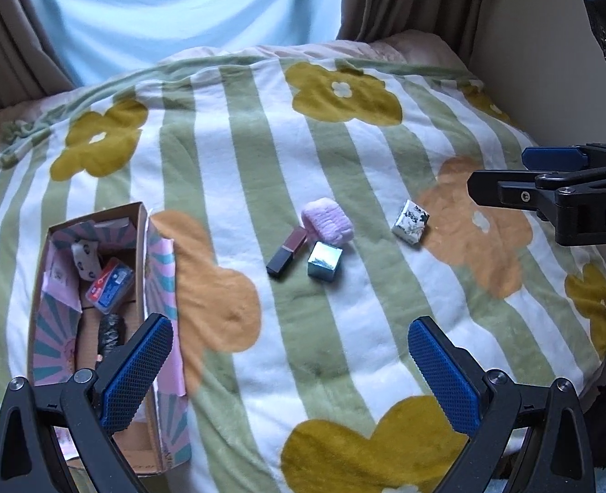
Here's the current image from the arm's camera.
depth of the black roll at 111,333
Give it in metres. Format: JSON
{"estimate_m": 0.318}

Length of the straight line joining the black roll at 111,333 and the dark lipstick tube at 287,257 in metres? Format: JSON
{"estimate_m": 0.281}

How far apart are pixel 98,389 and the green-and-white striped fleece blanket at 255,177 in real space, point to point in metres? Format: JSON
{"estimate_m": 0.432}

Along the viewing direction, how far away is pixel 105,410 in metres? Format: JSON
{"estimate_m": 0.058}

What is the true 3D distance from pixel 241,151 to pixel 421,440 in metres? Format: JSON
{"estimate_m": 0.533}

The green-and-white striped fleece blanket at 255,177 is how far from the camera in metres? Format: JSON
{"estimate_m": 0.463}

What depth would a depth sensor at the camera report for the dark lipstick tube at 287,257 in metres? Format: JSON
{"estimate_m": 0.391}

